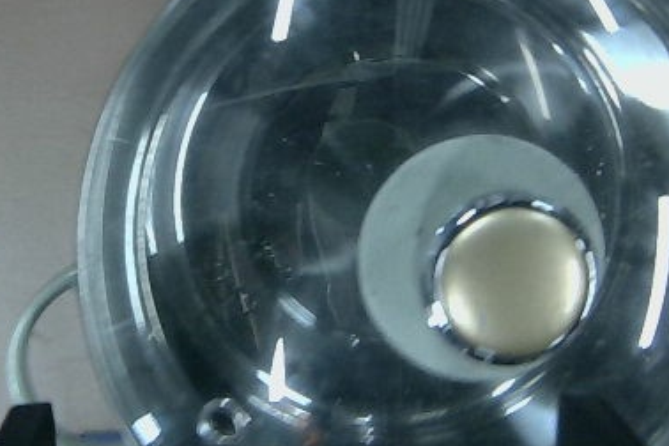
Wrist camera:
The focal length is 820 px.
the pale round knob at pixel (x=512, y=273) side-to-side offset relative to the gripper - right 5.6 cm
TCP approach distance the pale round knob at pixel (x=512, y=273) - 4.6 cm
